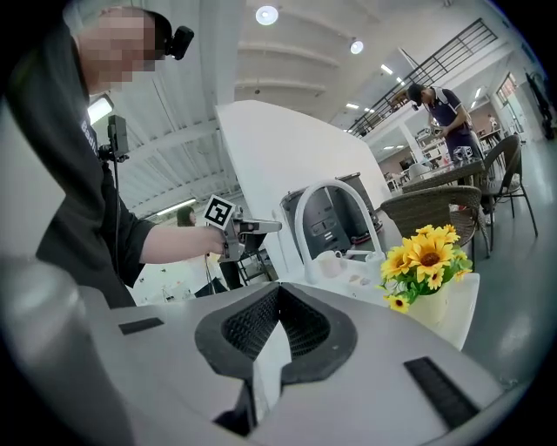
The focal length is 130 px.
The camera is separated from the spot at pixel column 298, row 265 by 1.25 meters.
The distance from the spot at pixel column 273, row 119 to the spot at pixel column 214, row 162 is 1.58 meters.
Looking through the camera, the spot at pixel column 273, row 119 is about 2.31 meters away.
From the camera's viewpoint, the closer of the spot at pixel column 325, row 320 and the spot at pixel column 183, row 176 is the spot at pixel column 325, row 320.
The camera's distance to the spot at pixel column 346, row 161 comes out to 2.77 meters.
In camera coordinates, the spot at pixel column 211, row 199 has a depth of 0.29 meters.
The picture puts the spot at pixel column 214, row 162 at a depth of 2.65 meters.
